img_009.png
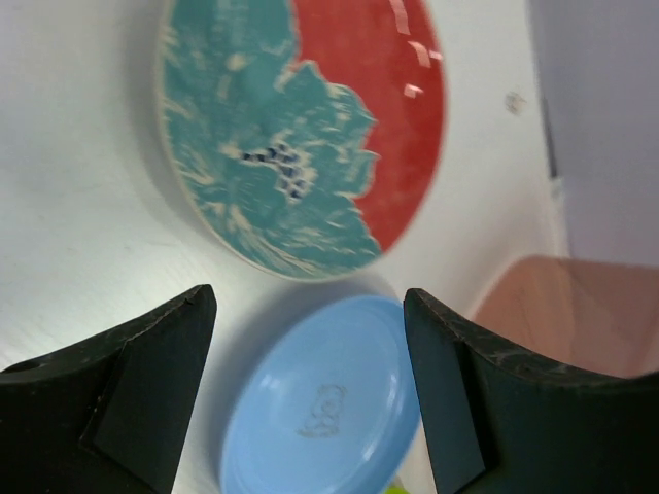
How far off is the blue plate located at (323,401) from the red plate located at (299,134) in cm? 20.5 centimetres
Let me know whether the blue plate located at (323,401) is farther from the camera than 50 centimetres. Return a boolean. False
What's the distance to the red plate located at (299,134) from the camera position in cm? 26.2 centimetres
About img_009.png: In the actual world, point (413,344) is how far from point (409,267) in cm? 23.8 centimetres
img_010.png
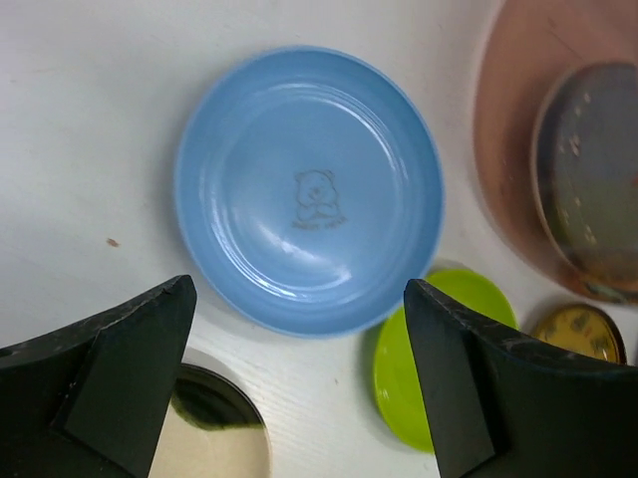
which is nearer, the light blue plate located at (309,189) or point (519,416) Point (519,416)
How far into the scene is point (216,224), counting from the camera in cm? 26.0 centimetres
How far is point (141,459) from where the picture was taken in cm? 10.8 centimetres
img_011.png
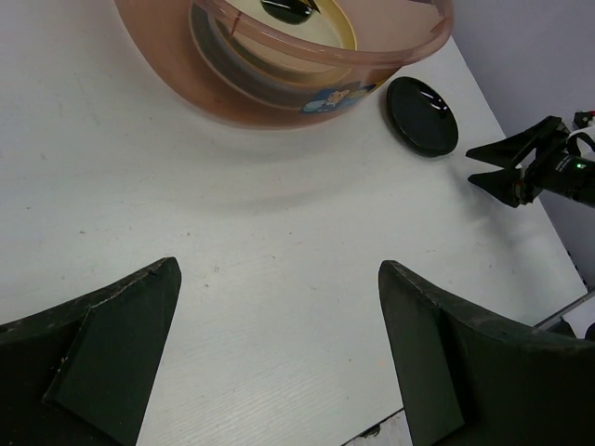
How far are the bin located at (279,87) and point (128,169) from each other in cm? 17.7 centimetres
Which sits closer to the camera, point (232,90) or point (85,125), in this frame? Point (85,125)
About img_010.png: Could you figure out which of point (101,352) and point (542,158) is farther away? Point (542,158)
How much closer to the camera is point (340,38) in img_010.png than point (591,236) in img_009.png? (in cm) 23.6 centimetres
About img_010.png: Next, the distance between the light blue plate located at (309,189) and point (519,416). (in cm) 23.6 centimetres
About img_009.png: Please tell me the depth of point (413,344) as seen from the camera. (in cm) 13.4 centimetres
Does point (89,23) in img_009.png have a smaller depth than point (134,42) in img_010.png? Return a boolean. True
